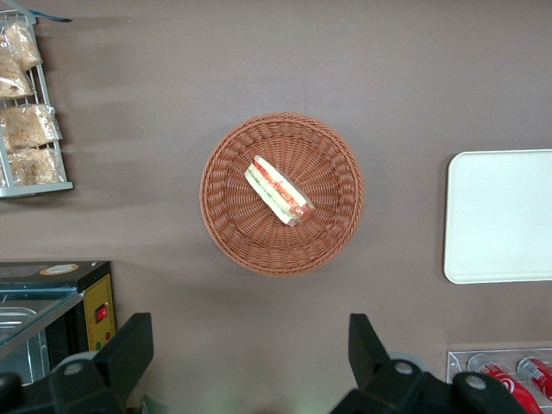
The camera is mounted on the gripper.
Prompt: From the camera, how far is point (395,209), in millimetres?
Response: roughly 631 mm

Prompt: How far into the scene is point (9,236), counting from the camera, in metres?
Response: roughly 0.624 m

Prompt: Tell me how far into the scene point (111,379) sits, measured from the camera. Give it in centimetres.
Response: roughly 10.7 cm

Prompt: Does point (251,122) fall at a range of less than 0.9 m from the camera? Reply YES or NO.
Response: YES

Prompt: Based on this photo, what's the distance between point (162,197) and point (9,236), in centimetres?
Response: roughly 29.7 cm

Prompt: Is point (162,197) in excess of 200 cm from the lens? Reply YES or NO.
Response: NO

